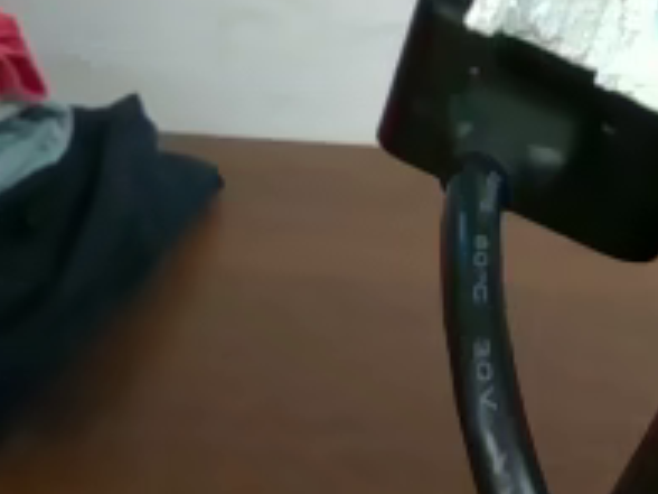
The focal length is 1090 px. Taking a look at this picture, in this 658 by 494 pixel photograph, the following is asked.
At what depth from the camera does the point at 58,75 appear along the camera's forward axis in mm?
630

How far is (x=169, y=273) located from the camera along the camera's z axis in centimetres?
49.8

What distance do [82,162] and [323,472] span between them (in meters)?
0.189

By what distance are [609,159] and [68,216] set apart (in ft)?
1.185

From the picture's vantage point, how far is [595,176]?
4.94 inches

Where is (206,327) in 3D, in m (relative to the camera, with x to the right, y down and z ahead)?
(-0.049, 0.033, 0.460)

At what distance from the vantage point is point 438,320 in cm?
47.0

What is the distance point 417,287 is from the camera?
496mm

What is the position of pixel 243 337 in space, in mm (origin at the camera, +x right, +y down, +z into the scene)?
(-34, 37, 456)

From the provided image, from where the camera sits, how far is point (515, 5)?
122mm

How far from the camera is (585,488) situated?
37.7 cm

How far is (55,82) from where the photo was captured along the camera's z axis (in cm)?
63.2

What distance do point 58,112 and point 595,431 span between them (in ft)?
0.903

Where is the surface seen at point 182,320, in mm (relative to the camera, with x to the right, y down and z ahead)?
(-60, 31, 465)

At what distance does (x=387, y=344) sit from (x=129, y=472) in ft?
0.404

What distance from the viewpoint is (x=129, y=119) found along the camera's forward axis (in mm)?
522
